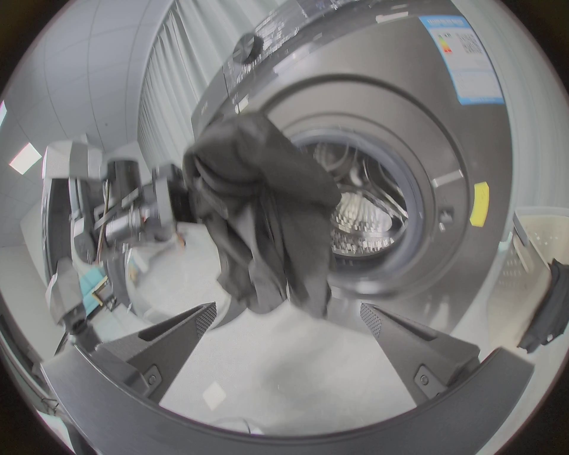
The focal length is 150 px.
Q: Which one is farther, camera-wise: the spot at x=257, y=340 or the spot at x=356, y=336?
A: the spot at x=257, y=340
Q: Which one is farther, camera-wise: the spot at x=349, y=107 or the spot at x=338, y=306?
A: the spot at x=338, y=306
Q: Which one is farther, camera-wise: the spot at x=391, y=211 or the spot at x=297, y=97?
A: the spot at x=391, y=211
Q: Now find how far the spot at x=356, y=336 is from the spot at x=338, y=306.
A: It's about 0.186 m.
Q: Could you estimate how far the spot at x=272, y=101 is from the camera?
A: About 0.202 m.
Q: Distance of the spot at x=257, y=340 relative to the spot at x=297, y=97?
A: 0.803 m
